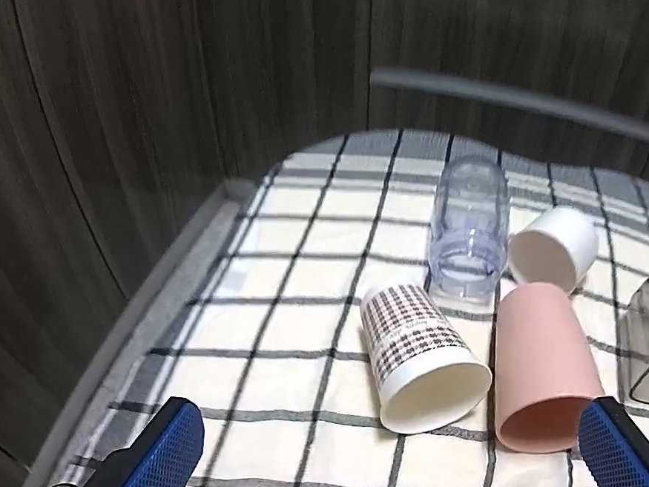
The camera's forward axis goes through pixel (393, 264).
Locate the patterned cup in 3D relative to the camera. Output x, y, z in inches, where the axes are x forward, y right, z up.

(10.3, 0.7, -2.1)

